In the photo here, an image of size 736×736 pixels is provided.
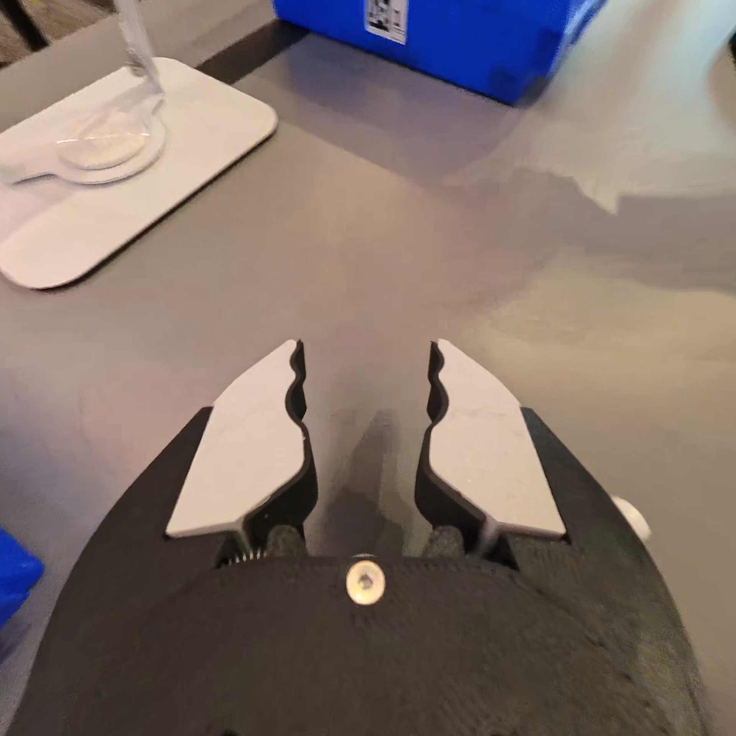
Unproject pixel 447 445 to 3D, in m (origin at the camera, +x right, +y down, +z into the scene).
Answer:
(0.020, 0.019, 0.077)

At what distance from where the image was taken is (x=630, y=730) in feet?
0.125

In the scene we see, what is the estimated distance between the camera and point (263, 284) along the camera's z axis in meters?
0.199

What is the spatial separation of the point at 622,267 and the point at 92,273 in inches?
13.73

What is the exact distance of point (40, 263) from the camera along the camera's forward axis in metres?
0.198

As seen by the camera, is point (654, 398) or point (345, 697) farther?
point (654, 398)

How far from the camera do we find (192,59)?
0.292m

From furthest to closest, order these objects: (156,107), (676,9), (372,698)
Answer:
1. (676,9)
2. (156,107)
3. (372,698)

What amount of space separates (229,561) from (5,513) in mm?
174

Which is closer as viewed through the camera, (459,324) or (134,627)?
(134,627)

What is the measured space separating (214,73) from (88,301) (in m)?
0.250

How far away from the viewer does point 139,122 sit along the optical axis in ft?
0.784

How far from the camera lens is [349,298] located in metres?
0.196

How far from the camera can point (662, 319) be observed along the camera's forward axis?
0.192 meters

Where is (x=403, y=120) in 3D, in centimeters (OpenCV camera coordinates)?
(3.0, -21.0, 26.2)

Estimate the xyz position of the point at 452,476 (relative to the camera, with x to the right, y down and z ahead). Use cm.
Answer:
(1.9, 2.4, 6.9)

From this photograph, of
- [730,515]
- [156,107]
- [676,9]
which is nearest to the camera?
[730,515]

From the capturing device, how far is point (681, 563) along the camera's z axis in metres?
0.143

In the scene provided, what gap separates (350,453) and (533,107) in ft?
1.090

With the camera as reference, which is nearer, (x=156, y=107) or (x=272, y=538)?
(x=272, y=538)

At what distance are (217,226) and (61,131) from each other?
159mm

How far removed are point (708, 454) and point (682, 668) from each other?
0.177m

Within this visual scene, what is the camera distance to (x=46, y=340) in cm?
18.2
